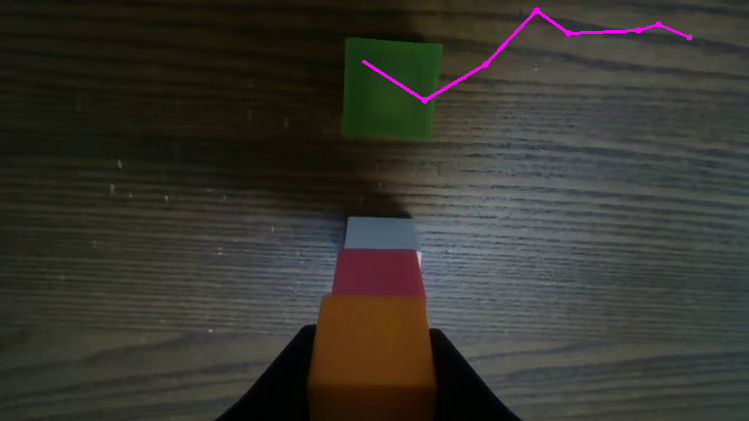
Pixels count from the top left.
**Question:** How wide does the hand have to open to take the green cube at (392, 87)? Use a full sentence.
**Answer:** Measured across, the green cube at (392, 87) comes to 2.6 centimeters.

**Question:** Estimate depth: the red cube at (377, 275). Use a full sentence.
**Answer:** The red cube at (377, 275) appears at a camera distance of 11.0 centimeters.

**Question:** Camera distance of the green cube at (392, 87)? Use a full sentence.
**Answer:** Seen from the camera, the green cube at (392, 87) lies at a depth of 10.5 centimeters.

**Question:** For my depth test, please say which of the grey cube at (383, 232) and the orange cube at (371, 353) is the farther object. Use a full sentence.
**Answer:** Of the grey cube at (383, 232) and the orange cube at (371, 353), the camera is farther from the grey cube.

